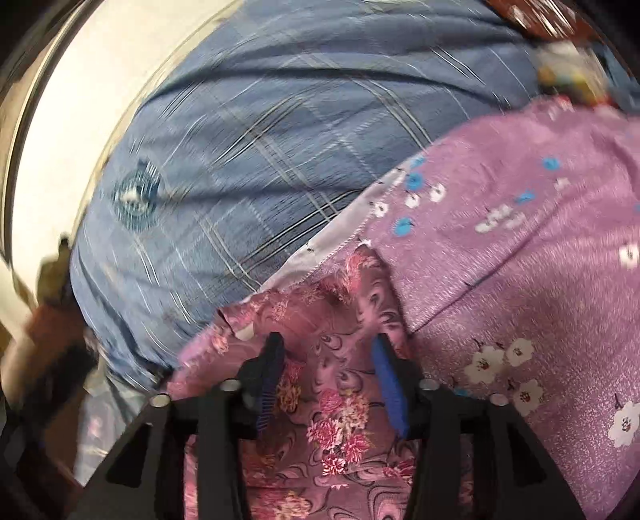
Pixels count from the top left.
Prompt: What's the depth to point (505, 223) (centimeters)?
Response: It's 15.0 cm away.

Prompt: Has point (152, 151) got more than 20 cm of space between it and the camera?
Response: yes

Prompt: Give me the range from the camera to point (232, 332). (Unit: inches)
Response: Around 12.9 in.

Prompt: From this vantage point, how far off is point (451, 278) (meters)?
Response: 0.161 m, roughly.

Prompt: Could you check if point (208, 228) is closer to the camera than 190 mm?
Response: no

